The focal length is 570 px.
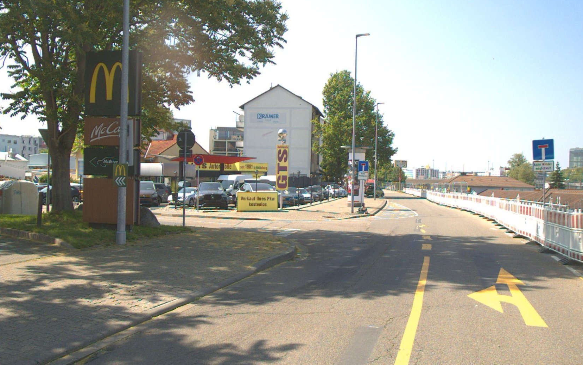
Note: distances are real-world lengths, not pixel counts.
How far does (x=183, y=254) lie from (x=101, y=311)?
486cm

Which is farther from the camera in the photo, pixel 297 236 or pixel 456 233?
pixel 456 233

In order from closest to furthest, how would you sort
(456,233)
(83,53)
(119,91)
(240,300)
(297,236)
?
(240,300) → (83,53) → (119,91) → (297,236) → (456,233)

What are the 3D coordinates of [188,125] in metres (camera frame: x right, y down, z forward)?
(-3.80, -1.99, 20.81)

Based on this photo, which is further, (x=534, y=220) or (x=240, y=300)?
(x=534, y=220)

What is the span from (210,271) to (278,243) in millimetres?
4471

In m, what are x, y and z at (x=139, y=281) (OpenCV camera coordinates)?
(-2.34, 1.45, 8.71)

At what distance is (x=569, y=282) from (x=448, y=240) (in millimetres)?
7200

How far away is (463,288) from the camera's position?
9004 mm

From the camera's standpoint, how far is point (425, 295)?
8535 mm

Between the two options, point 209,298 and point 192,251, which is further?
point 192,251

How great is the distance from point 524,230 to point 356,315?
12.5 m

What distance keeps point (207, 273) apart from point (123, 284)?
1858 millimetres

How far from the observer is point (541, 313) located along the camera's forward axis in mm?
7323

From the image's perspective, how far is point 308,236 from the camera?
1815cm

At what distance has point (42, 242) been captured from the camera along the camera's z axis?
1248 centimetres

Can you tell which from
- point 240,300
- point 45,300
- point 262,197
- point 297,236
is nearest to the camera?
point 45,300

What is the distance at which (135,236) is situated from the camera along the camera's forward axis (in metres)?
14.0

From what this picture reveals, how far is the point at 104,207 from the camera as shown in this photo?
1434cm

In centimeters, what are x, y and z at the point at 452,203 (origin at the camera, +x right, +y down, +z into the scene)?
(1303, 162, 4624)

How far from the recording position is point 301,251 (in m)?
14.5

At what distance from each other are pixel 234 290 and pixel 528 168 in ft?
39.6

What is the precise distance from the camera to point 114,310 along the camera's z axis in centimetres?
703
